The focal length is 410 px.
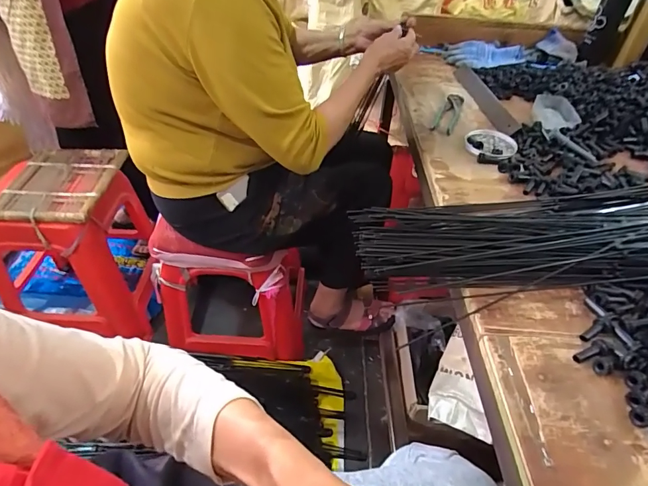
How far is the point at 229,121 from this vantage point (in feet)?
2.320

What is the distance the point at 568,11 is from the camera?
5.895 feet

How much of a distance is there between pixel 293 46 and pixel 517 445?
35.57 inches

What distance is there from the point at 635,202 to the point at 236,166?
25.86 inches

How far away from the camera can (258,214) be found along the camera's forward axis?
823 millimetres

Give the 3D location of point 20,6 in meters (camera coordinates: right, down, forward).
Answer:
(-0.685, -0.534, 0.933)

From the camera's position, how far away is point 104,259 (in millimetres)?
1072

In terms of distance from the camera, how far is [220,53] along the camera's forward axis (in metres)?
0.625

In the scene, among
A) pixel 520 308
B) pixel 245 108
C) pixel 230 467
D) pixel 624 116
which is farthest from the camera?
pixel 624 116

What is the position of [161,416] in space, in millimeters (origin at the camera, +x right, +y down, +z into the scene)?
(-135, 144, 342)

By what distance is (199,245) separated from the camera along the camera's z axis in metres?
0.910

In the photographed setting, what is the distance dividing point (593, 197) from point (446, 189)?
0.740ft

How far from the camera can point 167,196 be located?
2.624ft

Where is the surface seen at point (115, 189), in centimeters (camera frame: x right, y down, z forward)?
(-57.6, -14.7, 114.0)

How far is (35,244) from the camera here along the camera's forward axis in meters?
0.978

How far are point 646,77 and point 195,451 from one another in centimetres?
112.1

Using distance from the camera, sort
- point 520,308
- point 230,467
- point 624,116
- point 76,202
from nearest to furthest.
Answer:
point 230,467 → point 520,308 → point 624,116 → point 76,202

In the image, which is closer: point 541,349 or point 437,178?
point 541,349

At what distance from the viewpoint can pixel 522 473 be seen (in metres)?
0.365

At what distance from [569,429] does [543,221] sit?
0.291 metres

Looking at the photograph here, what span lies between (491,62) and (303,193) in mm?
597

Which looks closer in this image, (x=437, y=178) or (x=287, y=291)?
(x=437, y=178)

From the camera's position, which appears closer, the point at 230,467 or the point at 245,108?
the point at 230,467
